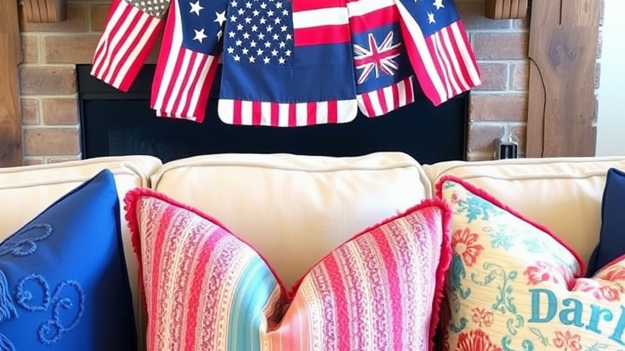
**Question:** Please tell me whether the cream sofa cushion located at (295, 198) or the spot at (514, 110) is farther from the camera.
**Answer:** The spot at (514, 110).

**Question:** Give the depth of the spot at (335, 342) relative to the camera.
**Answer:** 5.7 ft.

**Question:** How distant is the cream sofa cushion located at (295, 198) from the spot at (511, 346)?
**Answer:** 1.5 ft.

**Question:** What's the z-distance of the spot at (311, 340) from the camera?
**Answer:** 5.7 ft.

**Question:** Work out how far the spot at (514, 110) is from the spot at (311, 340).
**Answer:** 4.3 ft.

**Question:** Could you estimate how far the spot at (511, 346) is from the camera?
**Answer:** 5.8 ft.

